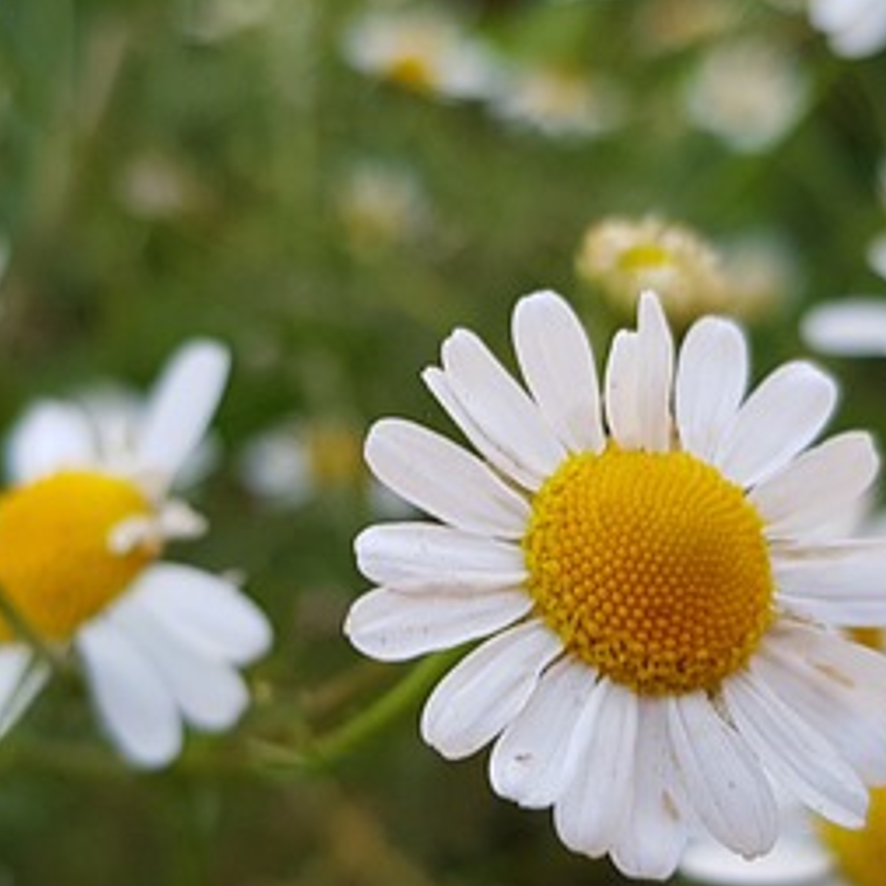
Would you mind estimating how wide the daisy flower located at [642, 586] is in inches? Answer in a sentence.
Edge to edge, the daisy flower located at [642, 586] spans 0.8in.
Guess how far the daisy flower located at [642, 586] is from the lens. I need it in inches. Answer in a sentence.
The daisy flower located at [642, 586] is at a depth of 4.2in.
